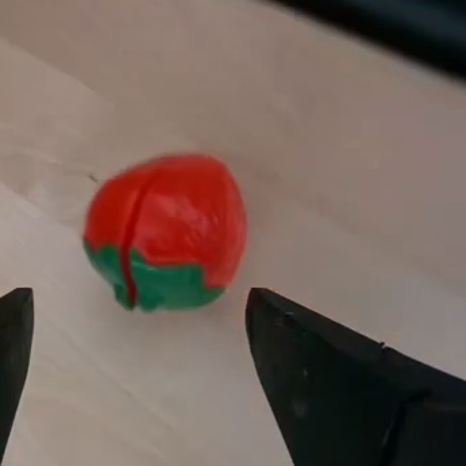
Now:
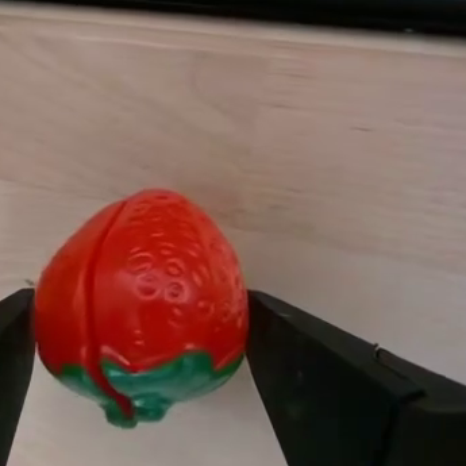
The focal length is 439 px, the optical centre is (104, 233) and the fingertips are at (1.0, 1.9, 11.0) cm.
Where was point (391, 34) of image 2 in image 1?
[449, 74]
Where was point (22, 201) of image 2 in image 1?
[109, 114]
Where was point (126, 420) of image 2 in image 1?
[128, 303]
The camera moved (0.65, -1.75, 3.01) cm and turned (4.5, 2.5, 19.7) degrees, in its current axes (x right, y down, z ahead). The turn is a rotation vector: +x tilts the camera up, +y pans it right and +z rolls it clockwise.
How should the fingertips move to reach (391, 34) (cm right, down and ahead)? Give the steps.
Match in image 1: (449, 74)
Lens distortion: small
Corrected for the turn = (449, 74) rotated by (-4.5, -2.5, -19.7) degrees = (346, 19)
Parallax in x = 346 - 391 = -45 px
Pixels from centre = 346 - 104 = 242 px
Depth = (focal length * move right - pixels from centre * move ahead) / parallax = (439 * 0.65 - 242 * 3.01) / (-45) = (285.35 - 728.42) / (-45) = -443.07 / (-45) = 9.8 cm
Right of the camera = (x - centre x) * depth / focal length = (391 - 104) * 9.8 / 439 = 6.4 cm
Down from the camera = (y - centre y) * depth / focal length = (34 - 233) * 9.8 / 439 = -4.4 cm
Offset = (right, down, depth) - fingertips = (6.4, -4.4, 9.8) - (1.0, 1.9, 11.0) = (5.4, -6.3, -1.2) cm
Would the fingertips close on that exact spot? no
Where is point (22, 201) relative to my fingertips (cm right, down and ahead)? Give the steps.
Match in image 1: (109, 114)
Lens distortion: small
Corrected for the turn = (109, 114) rotated by (-4.5, -2.5, -19.7) degrees = (56, 158)
Parallax in y = 158 - 201 = -43 px
Pixels from centre = 158 - 233 = -75 px
Depth = (focal length * move down - pixels from centre * move ahead) / parallax = (439 * (-1.75) - (-75) * 3.01) / (-43) = (-768.25 - (-225.75)) / (-43) = -542.5 / (-43) = 12.6 cm
Right of the camera = (x - centre x) * depth / focal length = (22 - 104) * 12.6 / 439 = -2.4 cm
Down from the camera = (y - centre y) * depth / focal length = (201 - 233) * 12.6 / 439 = -0.9 cm
Offset = (right, down, depth) - fingertips = (-2.4, -0.9, 12.6) - (1.0, 1.9, 11.0) = (-3.4, -2.8, 1.6) cm
Would the fingertips close on that exact spot? no
